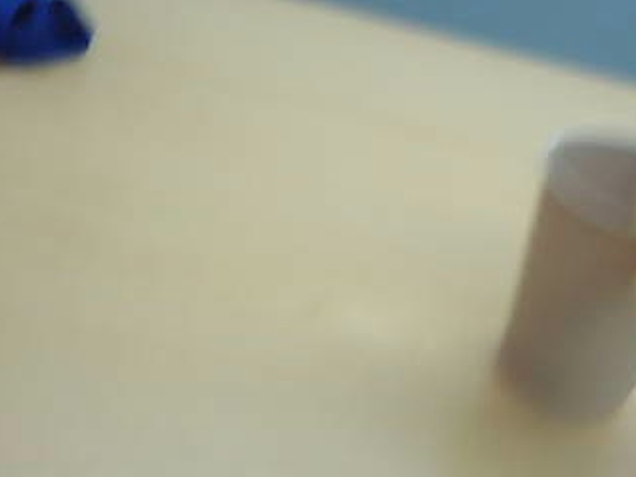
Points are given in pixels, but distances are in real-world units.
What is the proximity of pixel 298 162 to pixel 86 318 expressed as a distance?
0.167 metres

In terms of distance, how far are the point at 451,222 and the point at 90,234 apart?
172 mm

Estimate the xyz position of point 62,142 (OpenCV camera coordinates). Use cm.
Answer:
(-12.0, -4.5, 44.0)

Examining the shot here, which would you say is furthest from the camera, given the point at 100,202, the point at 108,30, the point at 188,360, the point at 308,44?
the point at 308,44

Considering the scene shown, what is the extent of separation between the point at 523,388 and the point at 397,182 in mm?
162

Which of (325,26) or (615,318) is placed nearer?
(615,318)

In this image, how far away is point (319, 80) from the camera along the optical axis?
1.859ft

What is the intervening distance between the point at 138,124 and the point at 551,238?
0.247 m

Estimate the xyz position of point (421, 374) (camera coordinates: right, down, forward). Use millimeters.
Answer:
(39, 52, 340)

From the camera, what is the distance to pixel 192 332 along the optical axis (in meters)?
0.338

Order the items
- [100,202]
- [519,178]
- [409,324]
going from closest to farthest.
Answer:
[409,324]
[100,202]
[519,178]

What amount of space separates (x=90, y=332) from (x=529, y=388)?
0.162 metres

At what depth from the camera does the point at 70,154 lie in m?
0.432

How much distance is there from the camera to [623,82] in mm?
680

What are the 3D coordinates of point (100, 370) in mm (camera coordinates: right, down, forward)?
(-73, 45, 313)

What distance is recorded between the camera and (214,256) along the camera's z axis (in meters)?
0.382

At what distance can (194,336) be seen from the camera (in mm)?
336

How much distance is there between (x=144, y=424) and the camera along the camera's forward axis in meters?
0.294

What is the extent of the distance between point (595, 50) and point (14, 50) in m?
0.414

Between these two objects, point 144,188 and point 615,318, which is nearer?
point 615,318

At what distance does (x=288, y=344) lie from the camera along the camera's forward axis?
341mm

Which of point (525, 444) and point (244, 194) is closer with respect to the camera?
point (525, 444)

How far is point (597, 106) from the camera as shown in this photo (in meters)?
0.626
